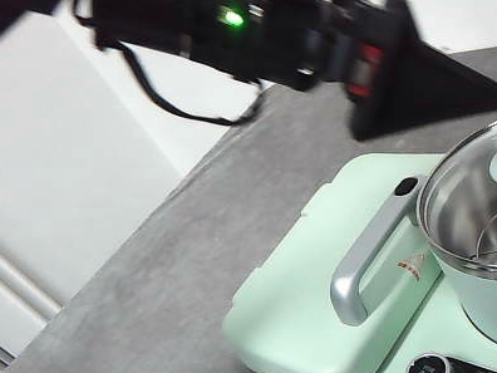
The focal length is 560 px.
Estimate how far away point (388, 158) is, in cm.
56.6
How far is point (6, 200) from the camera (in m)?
1.444
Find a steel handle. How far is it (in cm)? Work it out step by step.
Position in the image: (344, 290)
Edge pixels: (340, 319), (398, 185)
Size in the image = √((398 − 340)² + (319 − 185)²) = 146 px
Real size ≈ 11.9 cm
Depth = focal length × real size / size in the image = 560 × 11.9 / 146 = 45.6 cm
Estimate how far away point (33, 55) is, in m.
1.433
